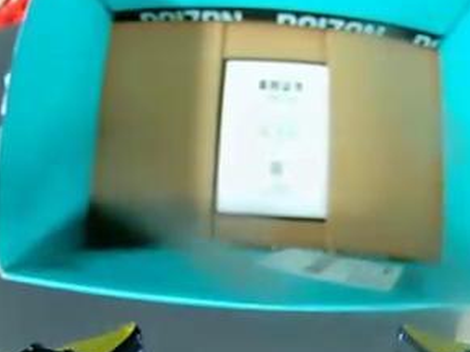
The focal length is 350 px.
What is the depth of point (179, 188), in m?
0.35
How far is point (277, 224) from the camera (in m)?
0.35
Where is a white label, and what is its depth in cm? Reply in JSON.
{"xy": [274, 150], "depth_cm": 34.8}
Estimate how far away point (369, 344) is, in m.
0.35
